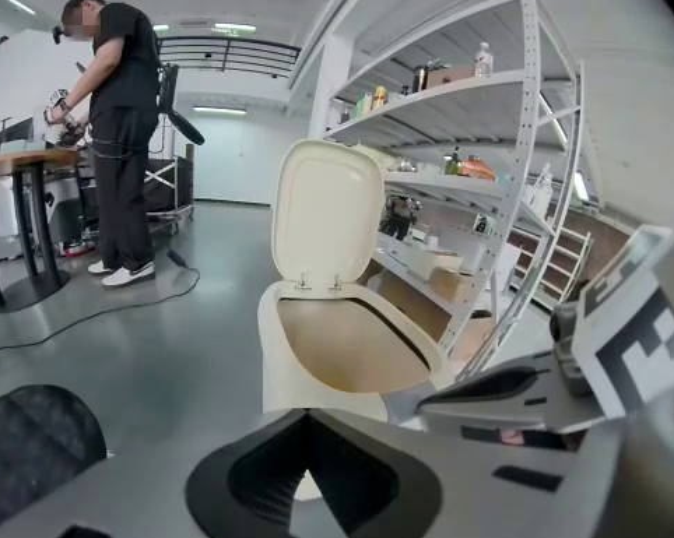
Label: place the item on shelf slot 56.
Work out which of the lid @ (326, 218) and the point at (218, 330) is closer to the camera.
lid @ (326, 218)
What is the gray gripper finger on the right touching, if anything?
Its tip appears to be touching the rim of the open cream container.
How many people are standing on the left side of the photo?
There is one person standing on the left side.
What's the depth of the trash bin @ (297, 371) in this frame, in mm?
162
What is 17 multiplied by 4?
17 multiplied by 4 is 68.
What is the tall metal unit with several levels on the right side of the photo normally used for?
It is normally used for storing things on its shelves.
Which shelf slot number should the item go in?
The item should go in shelf slot 56.
